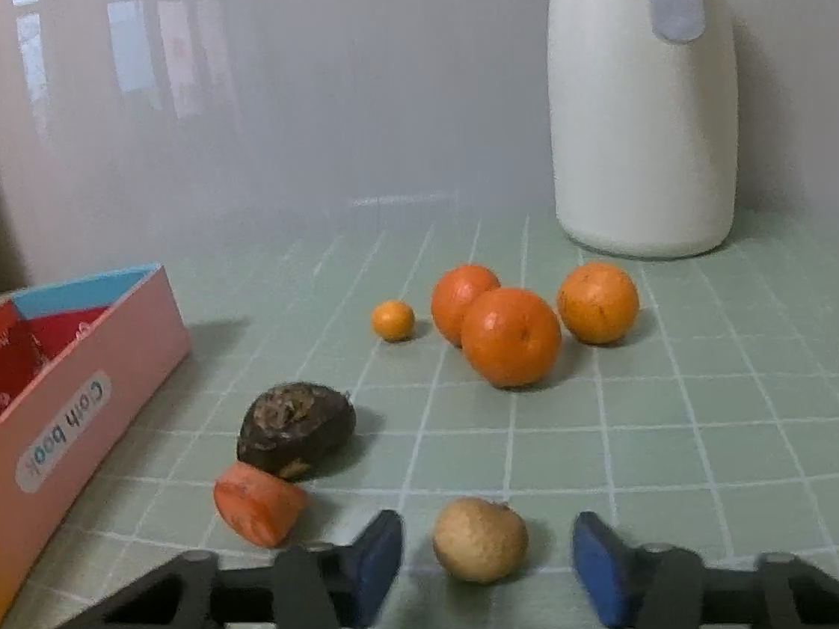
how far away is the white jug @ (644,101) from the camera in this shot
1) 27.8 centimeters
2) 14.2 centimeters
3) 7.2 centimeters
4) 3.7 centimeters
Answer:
1
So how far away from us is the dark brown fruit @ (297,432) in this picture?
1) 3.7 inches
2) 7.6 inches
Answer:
2
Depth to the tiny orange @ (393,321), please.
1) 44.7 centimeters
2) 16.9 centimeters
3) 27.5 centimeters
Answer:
3
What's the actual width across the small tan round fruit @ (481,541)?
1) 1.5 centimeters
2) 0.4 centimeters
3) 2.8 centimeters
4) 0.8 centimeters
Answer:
3
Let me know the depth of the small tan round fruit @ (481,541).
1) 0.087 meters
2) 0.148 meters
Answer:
2
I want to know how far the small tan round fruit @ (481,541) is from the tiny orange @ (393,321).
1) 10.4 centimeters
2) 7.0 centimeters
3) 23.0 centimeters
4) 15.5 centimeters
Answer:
4
